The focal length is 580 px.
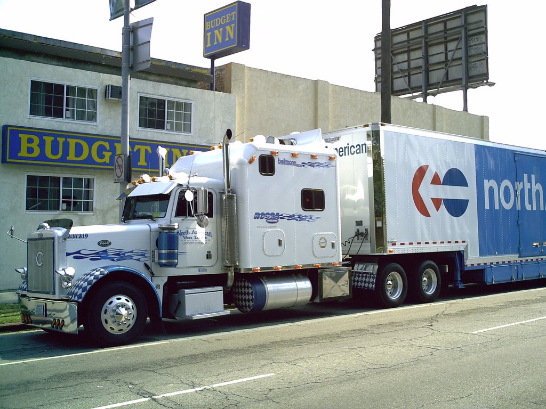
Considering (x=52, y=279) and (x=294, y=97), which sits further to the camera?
(x=294, y=97)

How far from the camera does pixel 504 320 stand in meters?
11.3

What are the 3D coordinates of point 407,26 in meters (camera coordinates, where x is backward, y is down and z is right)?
(-34.66, -10.62, 8.01)

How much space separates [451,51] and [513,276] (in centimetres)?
1954

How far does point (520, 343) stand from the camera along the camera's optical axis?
894cm

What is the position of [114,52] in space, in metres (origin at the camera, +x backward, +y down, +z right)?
(-19.05, -4.98, -5.19)

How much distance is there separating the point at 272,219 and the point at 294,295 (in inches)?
64.0

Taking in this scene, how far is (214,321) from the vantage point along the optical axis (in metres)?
12.2

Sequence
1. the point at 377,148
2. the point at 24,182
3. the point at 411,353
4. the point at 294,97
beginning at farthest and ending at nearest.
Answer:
1. the point at 294,97
2. the point at 24,182
3. the point at 377,148
4. the point at 411,353

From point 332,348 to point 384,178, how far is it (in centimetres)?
552

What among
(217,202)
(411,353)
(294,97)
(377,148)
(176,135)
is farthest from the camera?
(294,97)

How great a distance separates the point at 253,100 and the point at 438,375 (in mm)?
16186

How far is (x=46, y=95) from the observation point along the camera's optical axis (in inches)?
658

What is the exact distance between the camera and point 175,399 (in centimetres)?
621

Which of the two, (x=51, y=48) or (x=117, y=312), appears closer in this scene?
(x=117, y=312)

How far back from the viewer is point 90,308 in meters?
9.12

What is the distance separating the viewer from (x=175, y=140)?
63.0 ft

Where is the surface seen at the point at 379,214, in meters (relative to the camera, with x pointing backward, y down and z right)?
(-13.27, 0.23, 2.43)

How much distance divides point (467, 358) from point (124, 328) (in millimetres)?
5301

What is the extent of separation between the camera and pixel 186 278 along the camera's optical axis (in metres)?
10.8

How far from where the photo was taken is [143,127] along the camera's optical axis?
61.1 ft

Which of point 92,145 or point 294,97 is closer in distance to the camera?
point 92,145

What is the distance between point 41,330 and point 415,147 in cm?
930
